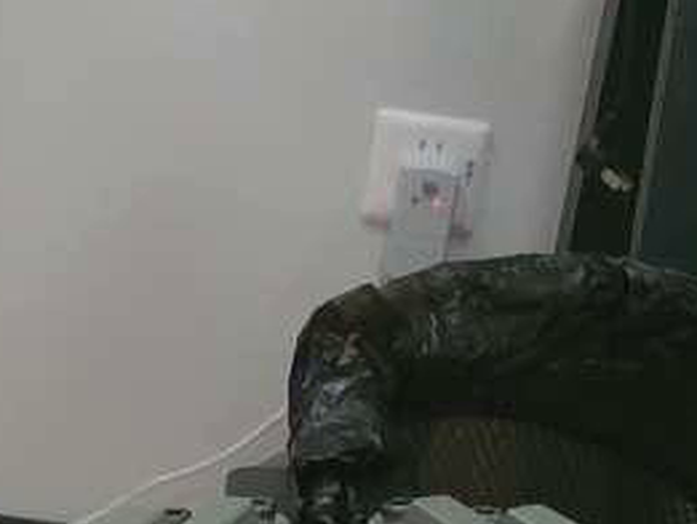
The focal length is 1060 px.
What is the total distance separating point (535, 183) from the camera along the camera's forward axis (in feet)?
2.66

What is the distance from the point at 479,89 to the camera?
0.79 m

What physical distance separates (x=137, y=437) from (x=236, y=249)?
176mm

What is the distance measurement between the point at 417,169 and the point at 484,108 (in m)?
0.08

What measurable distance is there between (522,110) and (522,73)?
0.03 metres

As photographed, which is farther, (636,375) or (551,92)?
(551,92)

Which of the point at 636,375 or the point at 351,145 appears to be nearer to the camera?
the point at 636,375

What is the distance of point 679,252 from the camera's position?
0.54 m

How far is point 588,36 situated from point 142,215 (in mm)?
358

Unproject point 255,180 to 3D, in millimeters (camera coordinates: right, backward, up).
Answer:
(-72, -799, 62)

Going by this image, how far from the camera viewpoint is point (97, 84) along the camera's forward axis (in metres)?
0.78

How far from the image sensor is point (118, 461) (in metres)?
0.85

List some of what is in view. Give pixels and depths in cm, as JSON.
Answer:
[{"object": "trash bin", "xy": [684, 418], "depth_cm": 29.0}]

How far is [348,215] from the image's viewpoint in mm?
809

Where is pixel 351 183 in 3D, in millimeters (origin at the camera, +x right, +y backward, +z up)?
(0, -803, 60)

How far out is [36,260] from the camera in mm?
805

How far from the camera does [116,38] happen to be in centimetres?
76.8

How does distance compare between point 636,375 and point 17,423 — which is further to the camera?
point 17,423
